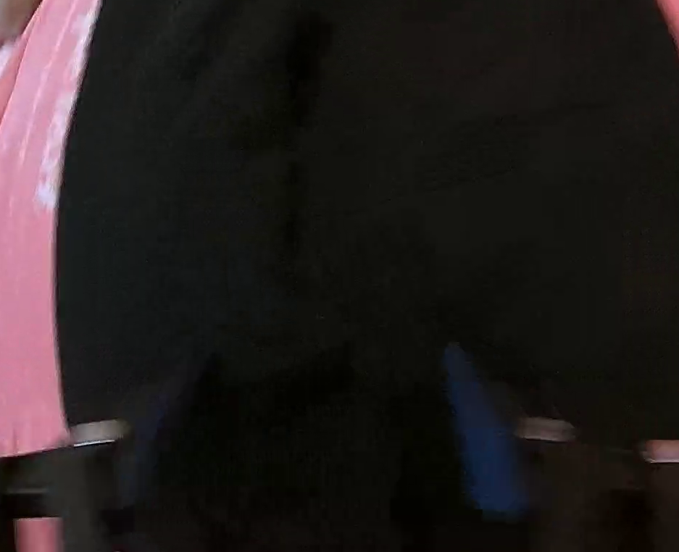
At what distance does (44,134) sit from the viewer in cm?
27.1

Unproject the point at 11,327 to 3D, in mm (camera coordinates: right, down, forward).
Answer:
(-234, 44, 258)

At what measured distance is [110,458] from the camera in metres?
0.07

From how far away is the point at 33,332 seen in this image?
9.60 inches

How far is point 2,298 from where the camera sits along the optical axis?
0.886 ft

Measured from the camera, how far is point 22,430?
242mm

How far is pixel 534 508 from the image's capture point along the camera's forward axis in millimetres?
61

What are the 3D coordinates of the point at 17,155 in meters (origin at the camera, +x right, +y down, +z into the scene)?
(-0.267, -0.093, 0.288)

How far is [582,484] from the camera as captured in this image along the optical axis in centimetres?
6.7

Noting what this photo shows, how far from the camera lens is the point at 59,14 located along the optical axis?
0.32 m

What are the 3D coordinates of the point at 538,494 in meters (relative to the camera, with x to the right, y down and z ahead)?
(0.034, 0.038, 0.064)

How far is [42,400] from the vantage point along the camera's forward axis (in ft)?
0.77
